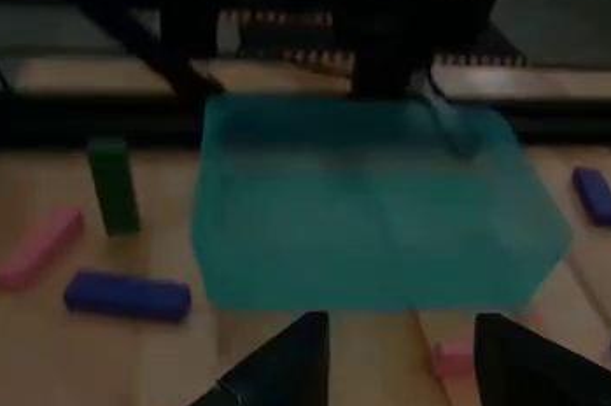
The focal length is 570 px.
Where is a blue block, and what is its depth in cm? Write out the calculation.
Position in the image: (111, 294)
Endpoints: (68, 289), (189, 304)
Size in pixels = √((189 - 68)² + (304 - 289)²) = 122 px
Physical size ≈ 7.9 cm
Depth = focal length · physical size / size in pixels = 570 · 7.9 / 122 = 36.9 cm
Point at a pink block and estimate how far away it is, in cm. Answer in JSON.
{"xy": [49, 238], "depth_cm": 40.0}
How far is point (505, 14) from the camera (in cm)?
337.0
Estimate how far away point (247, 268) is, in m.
0.366
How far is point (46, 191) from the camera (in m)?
0.458
